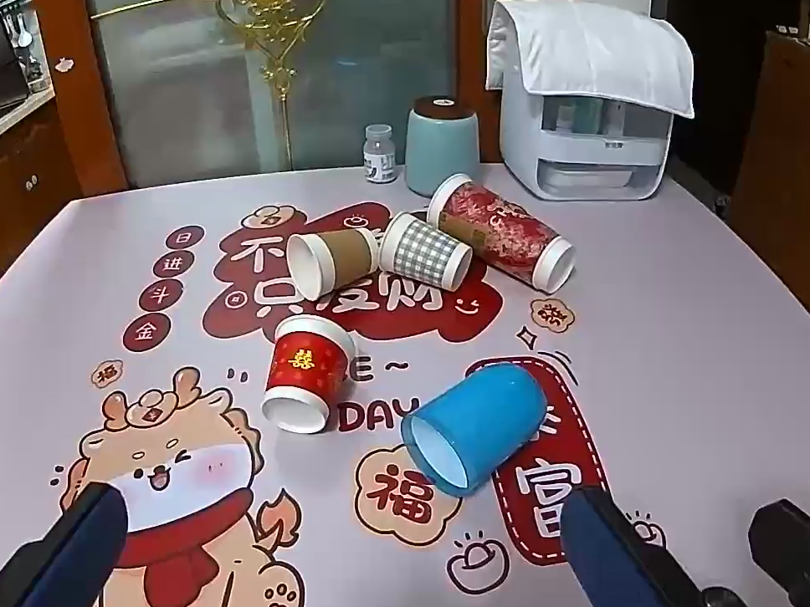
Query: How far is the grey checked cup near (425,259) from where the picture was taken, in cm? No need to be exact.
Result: 54 centimetres
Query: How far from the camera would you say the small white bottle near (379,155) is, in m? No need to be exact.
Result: 0.76 metres
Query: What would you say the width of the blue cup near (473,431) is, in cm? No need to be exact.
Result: 7 centimetres
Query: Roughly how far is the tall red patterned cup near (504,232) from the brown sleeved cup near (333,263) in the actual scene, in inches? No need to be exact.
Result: 8 inches
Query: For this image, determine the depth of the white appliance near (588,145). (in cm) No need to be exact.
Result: 64 centimetres
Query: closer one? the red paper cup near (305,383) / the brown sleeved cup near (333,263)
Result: the red paper cup
